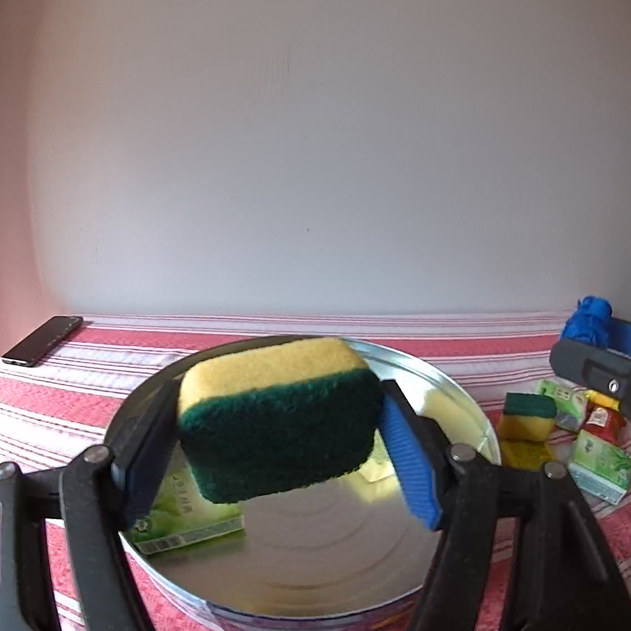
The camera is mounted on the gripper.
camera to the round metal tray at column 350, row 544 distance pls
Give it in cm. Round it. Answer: roughly 17cm
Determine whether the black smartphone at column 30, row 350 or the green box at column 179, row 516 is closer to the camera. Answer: the green box
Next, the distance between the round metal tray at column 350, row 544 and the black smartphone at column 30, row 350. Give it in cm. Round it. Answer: roughly 47cm
